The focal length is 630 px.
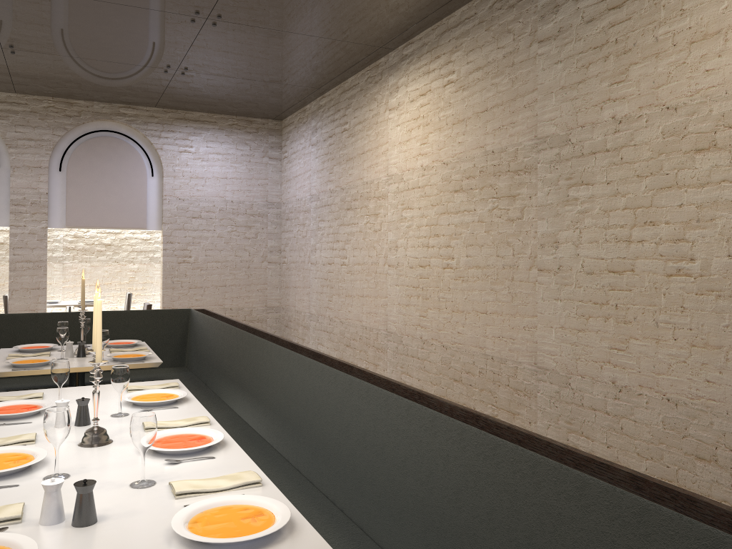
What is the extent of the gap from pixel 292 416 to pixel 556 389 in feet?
7.55

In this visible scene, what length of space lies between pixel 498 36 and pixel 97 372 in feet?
14.3

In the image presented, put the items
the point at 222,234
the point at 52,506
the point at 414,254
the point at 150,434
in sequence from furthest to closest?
the point at 222,234 → the point at 414,254 → the point at 150,434 → the point at 52,506

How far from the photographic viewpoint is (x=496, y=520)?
1755 mm

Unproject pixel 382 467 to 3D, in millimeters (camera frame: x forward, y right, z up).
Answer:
(2376, 63, -825)

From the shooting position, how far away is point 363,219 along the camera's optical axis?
7.84m

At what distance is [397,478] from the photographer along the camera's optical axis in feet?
7.44

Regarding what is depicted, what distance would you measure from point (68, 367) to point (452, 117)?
13.6 ft

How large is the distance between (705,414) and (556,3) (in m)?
3.06

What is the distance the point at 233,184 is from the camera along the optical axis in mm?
10510

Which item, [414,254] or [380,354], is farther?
[380,354]

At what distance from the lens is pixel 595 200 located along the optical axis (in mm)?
4400

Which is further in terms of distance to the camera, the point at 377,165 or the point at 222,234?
the point at 222,234

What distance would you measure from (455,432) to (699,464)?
8.03 feet

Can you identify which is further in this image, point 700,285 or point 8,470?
point 700,285

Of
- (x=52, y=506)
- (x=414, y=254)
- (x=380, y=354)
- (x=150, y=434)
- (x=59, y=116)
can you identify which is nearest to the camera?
(x=52, y=506)

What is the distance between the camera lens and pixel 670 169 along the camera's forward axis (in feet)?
12.6

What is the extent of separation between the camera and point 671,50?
386 centimetres

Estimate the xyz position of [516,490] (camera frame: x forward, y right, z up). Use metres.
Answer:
(1.69, 0.40, -0.65)

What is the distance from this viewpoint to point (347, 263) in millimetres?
8291

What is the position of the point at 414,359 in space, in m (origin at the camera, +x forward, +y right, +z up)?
(6.64, 0.51, -1.17)

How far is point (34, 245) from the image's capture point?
9.25 meters

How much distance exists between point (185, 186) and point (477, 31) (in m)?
6.01
